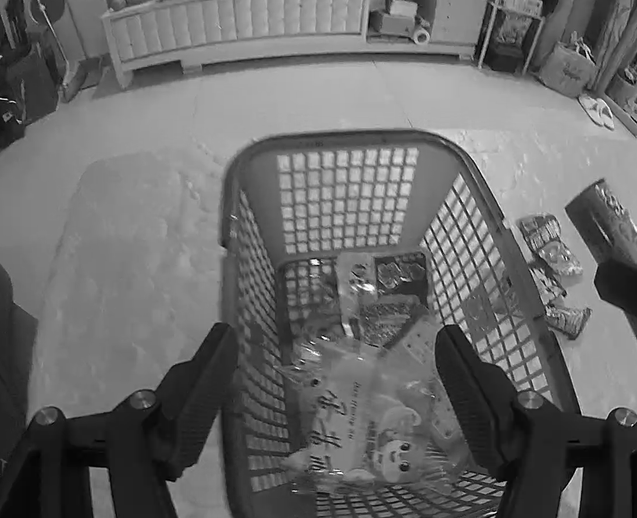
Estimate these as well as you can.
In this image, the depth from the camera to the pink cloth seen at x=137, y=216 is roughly 32.8 cm.
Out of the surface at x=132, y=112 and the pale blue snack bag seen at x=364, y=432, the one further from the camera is the surface at x=132, y=112.
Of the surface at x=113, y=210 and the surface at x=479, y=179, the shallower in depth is the surface at x=479, y=179.
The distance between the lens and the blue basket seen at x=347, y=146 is 22.7 cm.
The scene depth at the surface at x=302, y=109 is 108.1 cm.
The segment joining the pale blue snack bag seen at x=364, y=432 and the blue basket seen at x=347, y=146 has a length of 17.2 cm.
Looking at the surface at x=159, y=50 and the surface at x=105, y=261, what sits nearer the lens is the surface at x=105, y=261.
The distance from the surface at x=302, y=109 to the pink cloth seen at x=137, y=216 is 88.1 cm.
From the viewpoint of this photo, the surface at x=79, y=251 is 30.4 cm away.
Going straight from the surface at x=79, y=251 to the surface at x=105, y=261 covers 3.9 cm.
